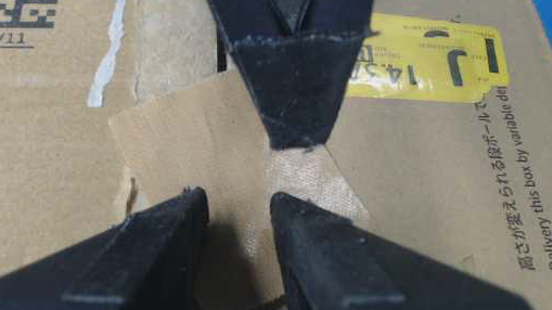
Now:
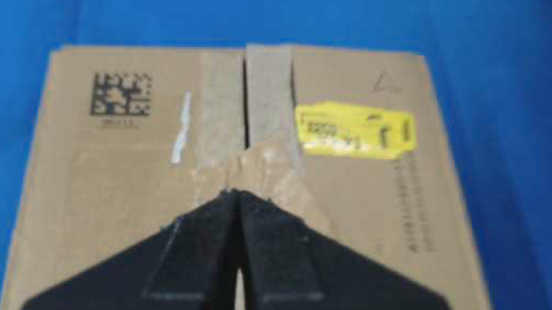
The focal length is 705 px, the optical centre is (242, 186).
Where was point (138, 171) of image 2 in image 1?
[26, 123]
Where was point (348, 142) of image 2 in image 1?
[396, 75]
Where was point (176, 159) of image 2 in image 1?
[95, 102]
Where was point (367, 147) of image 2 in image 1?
[428, 84]
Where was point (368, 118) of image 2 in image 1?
[427, 36]
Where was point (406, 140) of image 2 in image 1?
[491, 71]
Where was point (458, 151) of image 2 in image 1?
hidden
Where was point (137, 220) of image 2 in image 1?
[17, 213]
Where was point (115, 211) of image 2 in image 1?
out of view
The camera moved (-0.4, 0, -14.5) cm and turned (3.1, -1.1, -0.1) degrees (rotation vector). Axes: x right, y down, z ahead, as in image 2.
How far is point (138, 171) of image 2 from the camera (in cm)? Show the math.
Match in image 1: (26, 123)
Lens distortion: small
With the camera's turn undone = (26, 123) rotated by (-3.1, 1.1, 0.1) degrees = (41, 161)
Shift in x = 41 - 138 = -97 px
Pixels from centre = 41 - 242 = -201 px
Depth = (focal length · move right - pixels from centre · move ahead) / shift = (705 · (-0.4) - (-201) · (-14.5)) / (-97) = (-282 - 2914.5) / (-97) = -3196.5 / (-97) = 33.0 cm
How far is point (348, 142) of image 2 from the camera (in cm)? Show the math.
Match in image 1: (396, 75)
Lens distortion: small
With the camera's turn undone = (396, 75) rotated by (-3.1, 1.1, 0.1) degrees = (409, 114)
Shift in x = 409 - 348 = 61 px
Pixels from centre = 409 - 242 = 167 px
Depth = (focal length · move right - pixels from centre · move ahead) / shift = (705 · (-0.4) - 167 · (-14.5)) / 61 = (-282 - (-2421.5)) / 61 = 2139.5 / 61 = 35.1 cm
